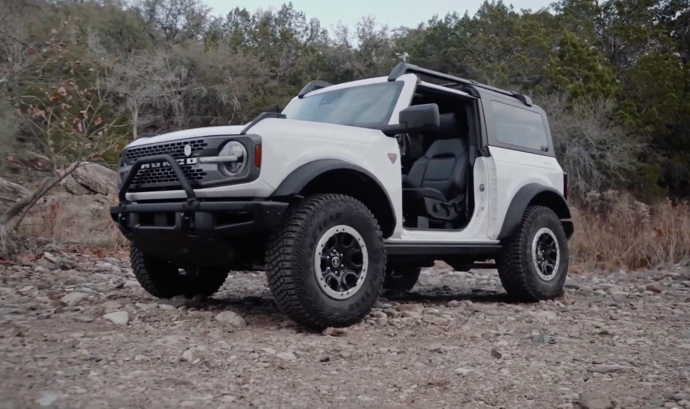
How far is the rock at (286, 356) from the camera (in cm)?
330.1
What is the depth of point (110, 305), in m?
4.484
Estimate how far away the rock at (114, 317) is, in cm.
404.3
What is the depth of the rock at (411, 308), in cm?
491.0
